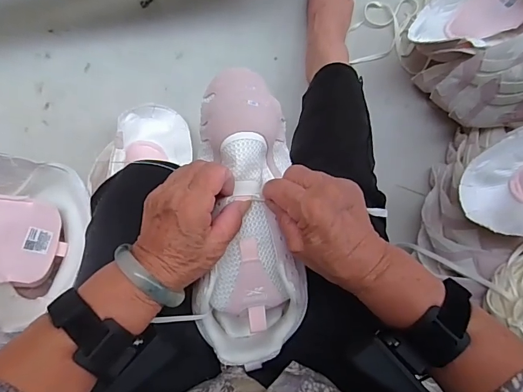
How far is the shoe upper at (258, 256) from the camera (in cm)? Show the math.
Opposite edges: (249, 69), (249, 370)
Real size ≈ 29.0 cm
Size in pixels = 370 - 69 = 301 px
Focal length ≈ 400 px
Distance = focal length · real size / size in pixels = 400 · 29.0 / 301 = 38.5 cm
